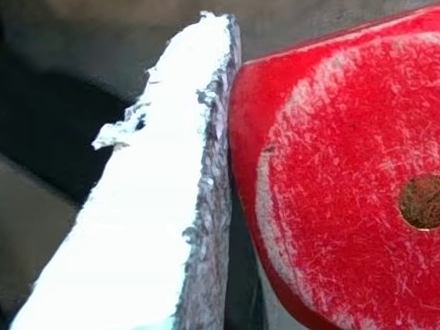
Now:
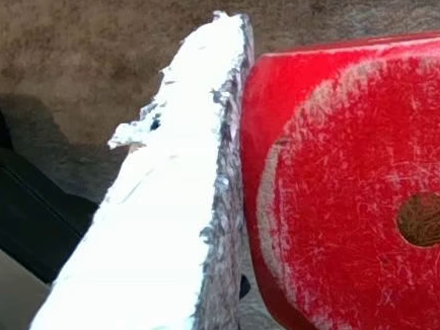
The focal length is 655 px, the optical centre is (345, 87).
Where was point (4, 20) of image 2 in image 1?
out of view
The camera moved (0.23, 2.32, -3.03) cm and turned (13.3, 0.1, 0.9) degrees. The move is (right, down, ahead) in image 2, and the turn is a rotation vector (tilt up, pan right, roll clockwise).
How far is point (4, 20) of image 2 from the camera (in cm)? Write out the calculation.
Match in image 1: out of view, so can't triangulate
Depth by eye ≈ 55.8 cm
